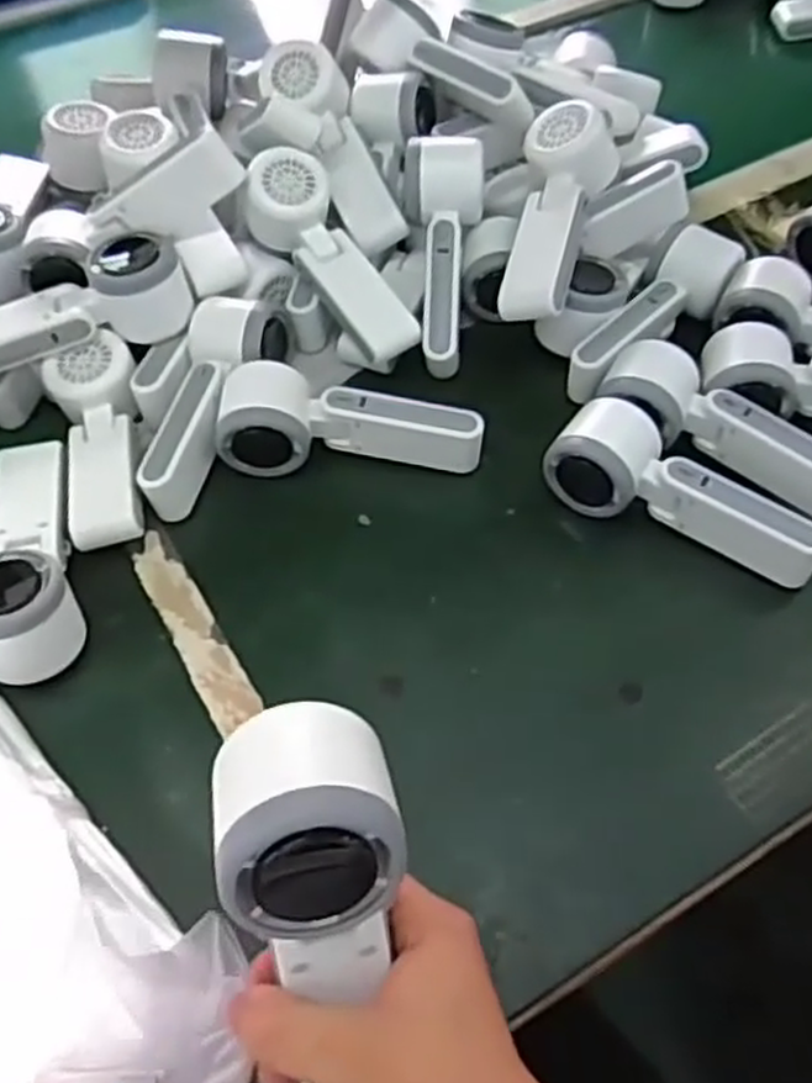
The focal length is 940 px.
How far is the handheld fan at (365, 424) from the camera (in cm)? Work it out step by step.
Opposite edges: (216, 411), (479, 457)
Actual size: about 17.2 cm
Size in the image = sqrt((479 - 216)^2 + (457 - 411)^2) = 267 px
Depth = focal length * actual size / size in the image = 940 * 17.2 / 267 = 60.6 cm
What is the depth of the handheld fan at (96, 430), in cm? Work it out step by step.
Opposite edges: (82, 340), (117, 543)
Actual size: about 13.1 cm
Size in the image = sqrt((117 - 82)^2 + (543 - 340)^2) = 206 px
Depth = focal length * actual size / size in the image = 940 * 13.1 / 206 = 59.8 cm
